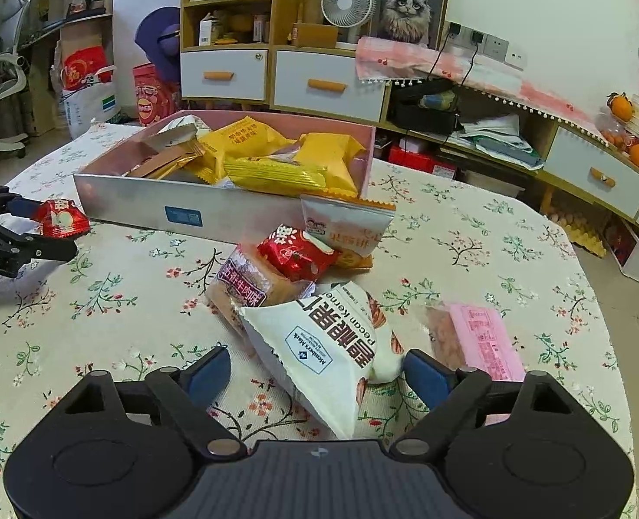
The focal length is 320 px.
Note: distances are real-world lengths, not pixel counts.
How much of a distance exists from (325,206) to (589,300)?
0.870 ft

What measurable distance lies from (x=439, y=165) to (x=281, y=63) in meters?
0.605

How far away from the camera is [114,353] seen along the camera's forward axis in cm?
14.9

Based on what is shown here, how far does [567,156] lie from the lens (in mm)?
758

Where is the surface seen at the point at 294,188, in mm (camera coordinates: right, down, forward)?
(-15, -43, 189)

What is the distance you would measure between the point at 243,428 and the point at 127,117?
6.258 ft

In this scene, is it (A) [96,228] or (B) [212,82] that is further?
(B) [212,82]

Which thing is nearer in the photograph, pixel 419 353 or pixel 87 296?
pixel 419 353

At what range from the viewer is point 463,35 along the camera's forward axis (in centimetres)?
85.0

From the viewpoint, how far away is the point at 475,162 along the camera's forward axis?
0.901 metres

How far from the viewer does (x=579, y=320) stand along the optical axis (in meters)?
0.204

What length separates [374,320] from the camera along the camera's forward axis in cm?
14.1

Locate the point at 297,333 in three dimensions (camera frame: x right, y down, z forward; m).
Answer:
(-0.009, 0.029, 0.125)

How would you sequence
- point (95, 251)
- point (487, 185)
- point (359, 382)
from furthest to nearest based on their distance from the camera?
1. point (487, 185)
2. point (95, 251)
3. point (359, 382)

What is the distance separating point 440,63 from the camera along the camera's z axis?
77.8 cm

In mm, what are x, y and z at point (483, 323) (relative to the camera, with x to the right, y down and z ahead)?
(92, 35, 162)

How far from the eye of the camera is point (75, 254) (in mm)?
209

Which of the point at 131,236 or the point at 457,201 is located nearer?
the point at 131,236

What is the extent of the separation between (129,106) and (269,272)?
6.036 feet

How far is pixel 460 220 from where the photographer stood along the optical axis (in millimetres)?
294

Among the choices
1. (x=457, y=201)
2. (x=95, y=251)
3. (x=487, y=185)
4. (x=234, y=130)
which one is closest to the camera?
(x=95, y=251)

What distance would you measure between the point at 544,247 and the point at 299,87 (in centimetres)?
90.2

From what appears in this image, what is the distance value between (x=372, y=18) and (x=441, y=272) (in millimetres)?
1119
